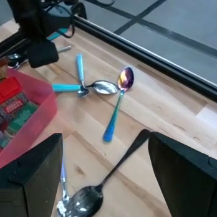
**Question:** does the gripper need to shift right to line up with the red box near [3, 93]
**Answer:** no

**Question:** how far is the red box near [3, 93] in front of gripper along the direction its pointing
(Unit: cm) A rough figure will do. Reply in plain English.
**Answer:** Along the tool axis, the red box near [3, 93] sits beyond the tool tip by 27 centimetres.

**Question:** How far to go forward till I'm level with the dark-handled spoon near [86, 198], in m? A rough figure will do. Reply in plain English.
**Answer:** The remaining forward travel before the fingers are even with the dark-handled spoon near [86, 198] is 0.15 metres.

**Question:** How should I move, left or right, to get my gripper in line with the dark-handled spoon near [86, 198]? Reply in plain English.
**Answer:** The dark-handled spoon near [86, 198] lies to the gripper's left.

